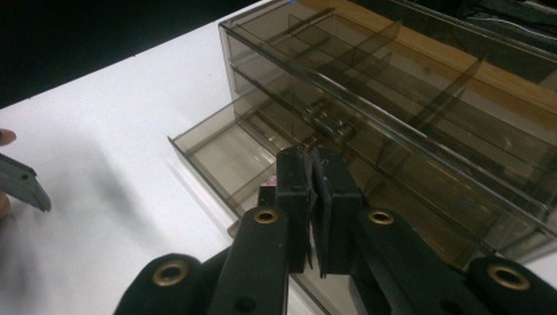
The segment joining the surface at (334, 250) and the surface at (40, 267) has a length of 242 mm.
For the surface at (83, 298) versus the surface at (467, 174), the deeper object is the surface at (83, 298).
Between the surface at (410, 80) and the surface at (270, 227), the object deeper in the scene is the surface at (410, 80).
From the viewpoint of this photo, the surface at (334, 250) is 78 mm away.
The distance of the surface at (83, 298) from the surface at (410, 80) is about 313 mm.
Of the surface at (347, 237) and the surface at (40, 267), the camera is closer to the surface at (347, 237).
